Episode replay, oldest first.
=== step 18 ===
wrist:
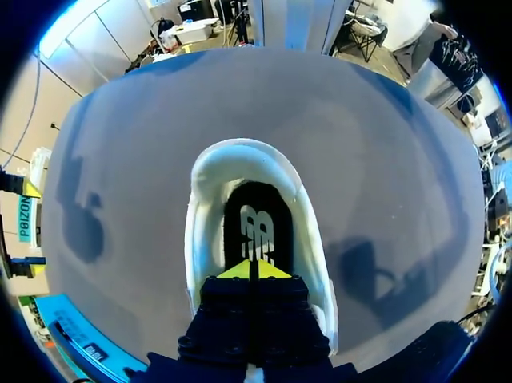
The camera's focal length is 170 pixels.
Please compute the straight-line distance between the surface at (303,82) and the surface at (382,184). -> Roughly 7.3 in.
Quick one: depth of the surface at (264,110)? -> Roughly 8.0 in.
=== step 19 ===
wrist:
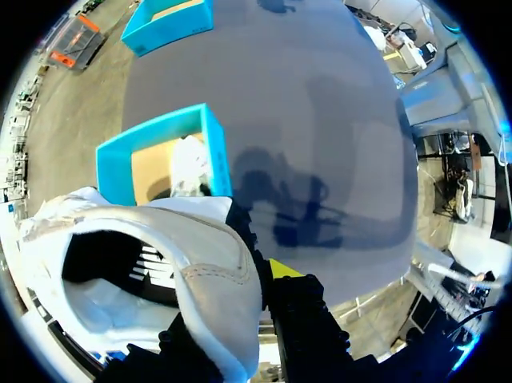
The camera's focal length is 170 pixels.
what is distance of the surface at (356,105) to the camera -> Roughly 14.8 in.
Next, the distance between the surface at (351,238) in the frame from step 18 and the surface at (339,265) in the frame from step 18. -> Roughly 1.3 in.
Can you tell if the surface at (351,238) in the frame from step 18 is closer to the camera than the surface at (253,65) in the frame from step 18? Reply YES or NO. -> YES.
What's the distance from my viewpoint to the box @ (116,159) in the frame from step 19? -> Roughly 12.9 in.
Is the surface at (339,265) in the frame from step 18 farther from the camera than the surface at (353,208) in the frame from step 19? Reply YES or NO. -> NO.
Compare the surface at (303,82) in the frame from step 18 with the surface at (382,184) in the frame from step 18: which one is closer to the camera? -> The surface at (382,184) in the frame from step 18.
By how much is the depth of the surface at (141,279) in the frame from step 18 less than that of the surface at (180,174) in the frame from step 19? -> 5.7 in.
